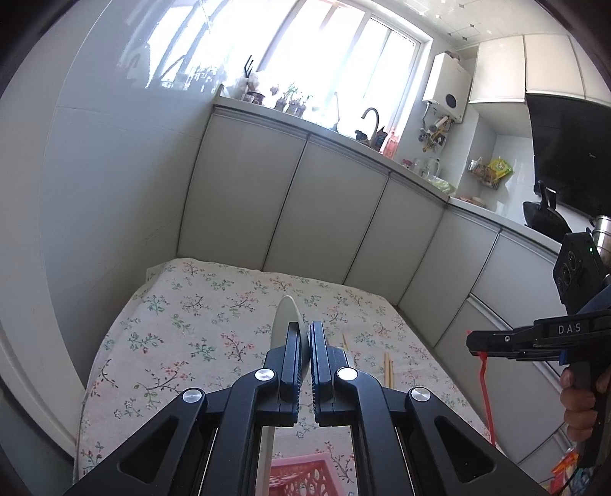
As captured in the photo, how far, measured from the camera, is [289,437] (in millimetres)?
217

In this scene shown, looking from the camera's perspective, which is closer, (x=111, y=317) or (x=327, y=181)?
(x=111, y=317)

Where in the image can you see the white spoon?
(285, 319)

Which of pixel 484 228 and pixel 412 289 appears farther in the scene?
pixel 412 289

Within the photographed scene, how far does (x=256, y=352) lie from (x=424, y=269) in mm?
1115

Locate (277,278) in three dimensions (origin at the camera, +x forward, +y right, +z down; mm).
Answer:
(543, -67, 25)

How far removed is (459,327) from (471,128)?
1411mm

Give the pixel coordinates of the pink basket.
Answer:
(306, 477)

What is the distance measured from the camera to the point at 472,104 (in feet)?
3.399

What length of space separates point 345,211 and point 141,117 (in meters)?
0.857

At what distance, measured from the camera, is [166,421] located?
52 millimetres

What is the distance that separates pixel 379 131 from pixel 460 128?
27.00 inches

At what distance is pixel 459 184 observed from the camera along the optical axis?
1.292m

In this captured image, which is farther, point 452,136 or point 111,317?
point 452,136

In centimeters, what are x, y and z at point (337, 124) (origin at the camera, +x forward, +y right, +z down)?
(120.2, 17.8, -85.4)

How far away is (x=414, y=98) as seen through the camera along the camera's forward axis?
4.170 feet

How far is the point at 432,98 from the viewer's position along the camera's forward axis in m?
1.153

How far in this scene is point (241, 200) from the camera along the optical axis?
89.5 centimetres

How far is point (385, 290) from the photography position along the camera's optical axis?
124.2cm
